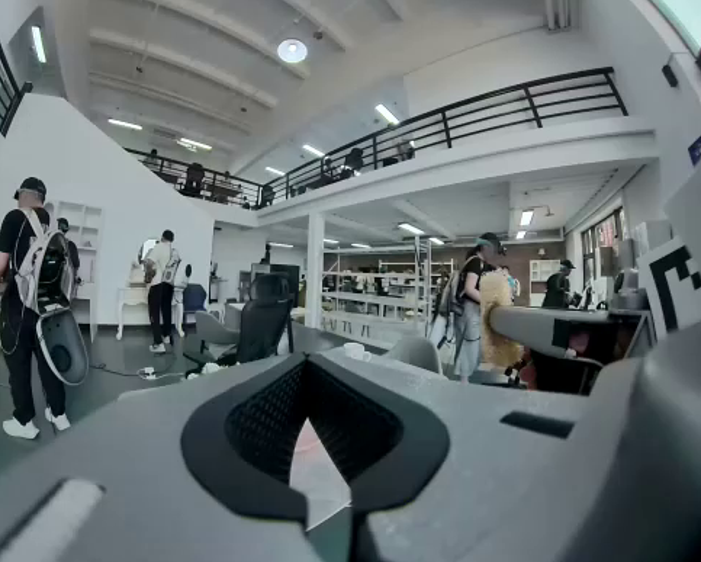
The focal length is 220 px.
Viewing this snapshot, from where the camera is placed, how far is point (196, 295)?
314.0cm

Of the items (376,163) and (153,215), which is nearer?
(153,215)

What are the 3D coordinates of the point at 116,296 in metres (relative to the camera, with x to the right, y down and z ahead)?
(-3.279, 0.375, 2.093)

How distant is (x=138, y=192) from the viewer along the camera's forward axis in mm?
2150

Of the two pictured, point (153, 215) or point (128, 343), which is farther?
point (153, 215)

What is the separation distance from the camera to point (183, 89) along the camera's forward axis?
118.79 inches

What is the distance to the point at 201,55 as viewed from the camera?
2431 millimetres

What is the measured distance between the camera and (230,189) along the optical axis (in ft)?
15.466

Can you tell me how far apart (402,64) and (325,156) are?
2.420 metres

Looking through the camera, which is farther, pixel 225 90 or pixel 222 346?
pixel 225 90

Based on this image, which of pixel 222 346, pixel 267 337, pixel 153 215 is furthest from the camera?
pixel 153 215

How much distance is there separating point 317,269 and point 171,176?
389.8cm

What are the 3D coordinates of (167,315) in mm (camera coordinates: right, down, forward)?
(-2570, 597, 2495)

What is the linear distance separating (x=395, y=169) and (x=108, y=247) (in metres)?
4.421

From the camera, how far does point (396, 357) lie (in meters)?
1.376

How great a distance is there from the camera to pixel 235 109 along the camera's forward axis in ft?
13.778

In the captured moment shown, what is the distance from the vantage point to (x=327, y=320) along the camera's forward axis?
4.633 m

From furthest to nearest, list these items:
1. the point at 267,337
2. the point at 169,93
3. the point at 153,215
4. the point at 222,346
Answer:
1. the point at 169,93
2. the point at 153,215
3. the point at 222,346
4. the point at 267,337

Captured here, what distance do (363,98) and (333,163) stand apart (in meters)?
1.625

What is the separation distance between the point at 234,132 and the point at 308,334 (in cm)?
593.8

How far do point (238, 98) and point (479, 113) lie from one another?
17.646 feet

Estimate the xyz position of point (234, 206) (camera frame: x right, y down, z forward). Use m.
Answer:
(-2.927, -1.857, 4.832)

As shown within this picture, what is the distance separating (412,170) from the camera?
292.4 centimetres
